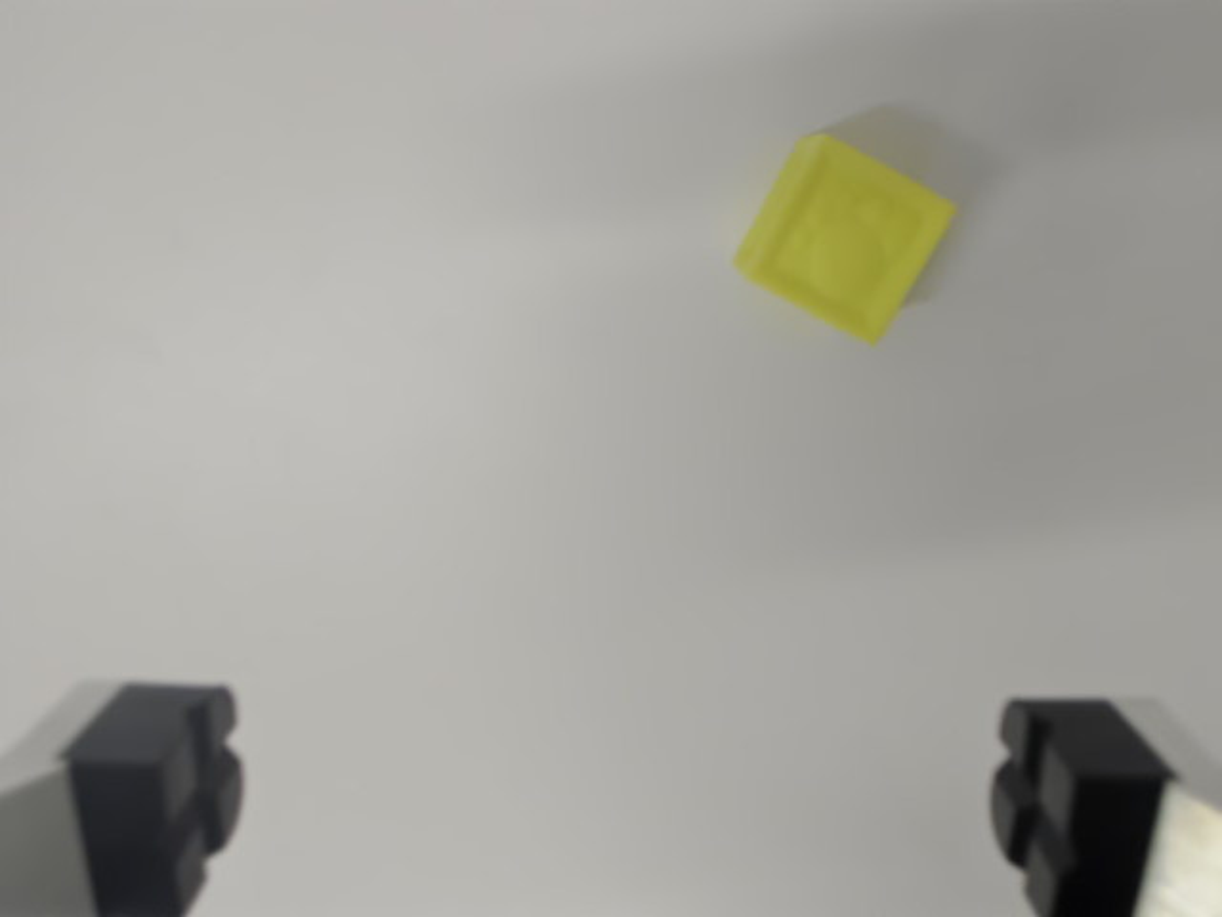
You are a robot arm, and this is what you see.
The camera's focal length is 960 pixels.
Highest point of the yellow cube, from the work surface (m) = 0.06
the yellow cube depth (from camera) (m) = 0.33
